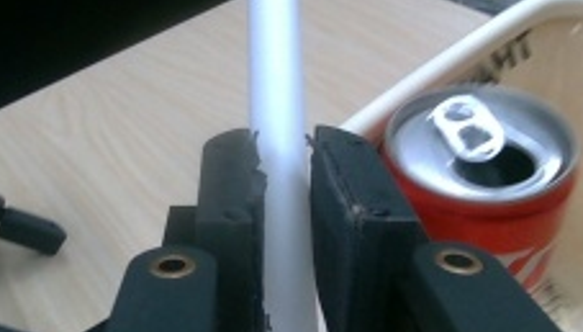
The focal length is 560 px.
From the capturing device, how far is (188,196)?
1.225ft

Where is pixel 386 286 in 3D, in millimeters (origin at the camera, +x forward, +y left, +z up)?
(76, -12, -16)

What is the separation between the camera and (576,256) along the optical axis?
30.3 cm

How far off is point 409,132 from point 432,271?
0.384 feet

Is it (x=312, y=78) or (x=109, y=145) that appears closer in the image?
(x=109, y=145)

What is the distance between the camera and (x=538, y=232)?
6.68 inches

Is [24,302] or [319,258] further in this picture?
[24,302]

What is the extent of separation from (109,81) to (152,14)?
44.2 cm

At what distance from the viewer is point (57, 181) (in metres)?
0.392

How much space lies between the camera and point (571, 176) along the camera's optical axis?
16.8 cm

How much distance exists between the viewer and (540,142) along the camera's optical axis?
174mm

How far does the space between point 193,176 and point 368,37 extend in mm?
213

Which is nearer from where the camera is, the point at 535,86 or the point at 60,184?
the point at 535,86

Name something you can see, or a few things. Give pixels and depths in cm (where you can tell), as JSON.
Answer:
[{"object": "red drink can", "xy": [486, 166], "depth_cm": 17.2}, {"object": "white straw", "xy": [276, 57]}]

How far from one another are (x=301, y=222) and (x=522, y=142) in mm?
108

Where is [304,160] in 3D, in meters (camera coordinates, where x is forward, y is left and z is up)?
(0.097, -0.002, 0.001)

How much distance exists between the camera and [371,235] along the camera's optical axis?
7.4cm

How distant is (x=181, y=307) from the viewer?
6.1cm
